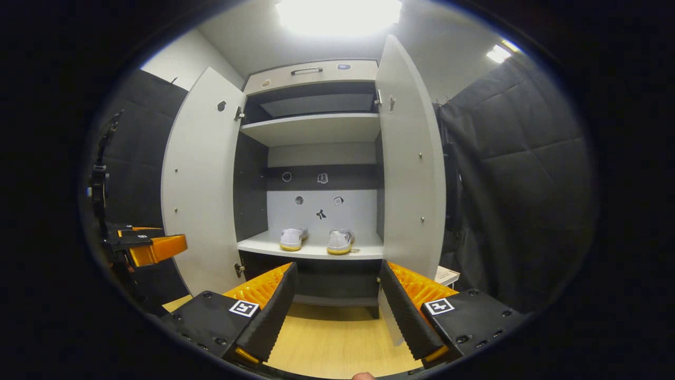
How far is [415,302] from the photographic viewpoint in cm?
7.6

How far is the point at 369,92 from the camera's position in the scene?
521 mm

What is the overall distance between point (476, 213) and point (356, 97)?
98.3cm

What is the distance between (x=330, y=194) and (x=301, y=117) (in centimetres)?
37.7

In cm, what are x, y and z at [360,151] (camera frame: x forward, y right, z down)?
(71.0, 9.6, -21.2)

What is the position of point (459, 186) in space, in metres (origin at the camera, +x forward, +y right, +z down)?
(0.960, 0.841, -0.063)

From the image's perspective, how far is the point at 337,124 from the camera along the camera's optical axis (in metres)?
0.517

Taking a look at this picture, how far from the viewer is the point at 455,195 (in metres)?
0.969

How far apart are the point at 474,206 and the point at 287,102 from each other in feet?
3.921

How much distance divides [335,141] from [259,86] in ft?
1.380

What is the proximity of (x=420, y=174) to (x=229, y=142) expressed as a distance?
52.4cm

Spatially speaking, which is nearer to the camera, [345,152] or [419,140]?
[419,140]

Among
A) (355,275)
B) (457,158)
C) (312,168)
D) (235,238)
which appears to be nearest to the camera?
(235,238)

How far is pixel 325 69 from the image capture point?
0.447 meters

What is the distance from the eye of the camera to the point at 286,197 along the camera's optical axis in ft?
2.366

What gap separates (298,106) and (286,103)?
0.058 metres

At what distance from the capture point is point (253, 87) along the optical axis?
17.89 inches

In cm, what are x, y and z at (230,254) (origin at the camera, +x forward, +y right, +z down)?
(41.2, -33.4, 21.2)

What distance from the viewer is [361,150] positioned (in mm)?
710

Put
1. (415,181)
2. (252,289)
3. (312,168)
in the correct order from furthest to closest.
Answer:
(312,168), (415,181), (252,289)

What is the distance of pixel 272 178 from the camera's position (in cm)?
72.1

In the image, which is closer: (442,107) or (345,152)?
(345,152)

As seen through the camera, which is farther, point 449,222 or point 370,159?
point 449,222
